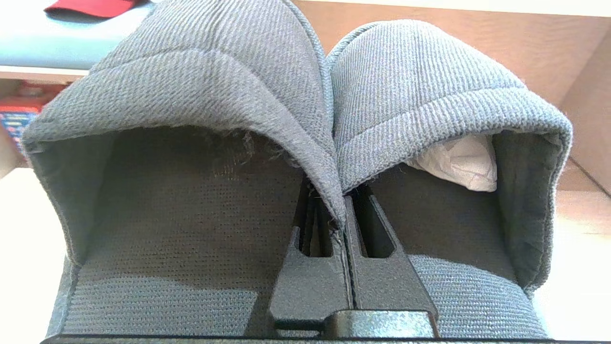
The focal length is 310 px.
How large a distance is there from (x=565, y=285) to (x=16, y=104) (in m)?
1.60

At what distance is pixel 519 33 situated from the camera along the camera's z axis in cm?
110.9

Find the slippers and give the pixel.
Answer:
[306,96]

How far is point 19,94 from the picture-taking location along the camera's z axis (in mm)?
895

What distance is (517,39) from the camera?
112.3 centimetres

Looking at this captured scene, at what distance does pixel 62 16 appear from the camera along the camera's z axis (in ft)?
2.17

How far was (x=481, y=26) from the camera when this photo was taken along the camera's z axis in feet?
3.61

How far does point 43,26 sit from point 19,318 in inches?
25.57

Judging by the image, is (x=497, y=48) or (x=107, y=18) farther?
(x=497, y=48)

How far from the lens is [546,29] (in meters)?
1.10

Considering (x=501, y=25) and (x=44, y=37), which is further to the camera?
(x=501, y=25)

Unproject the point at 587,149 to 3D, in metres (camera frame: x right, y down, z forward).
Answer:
(1.068, -0.089, 1.156)

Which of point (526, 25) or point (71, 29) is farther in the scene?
point (526, 25)

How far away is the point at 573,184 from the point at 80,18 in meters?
1.58

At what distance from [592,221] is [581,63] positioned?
62.3 centimetres

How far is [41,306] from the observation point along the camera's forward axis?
0.71 metres

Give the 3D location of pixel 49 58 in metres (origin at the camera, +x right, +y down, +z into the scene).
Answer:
(-0.571, -0.253, 0.674)

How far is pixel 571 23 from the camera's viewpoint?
1.09 metres
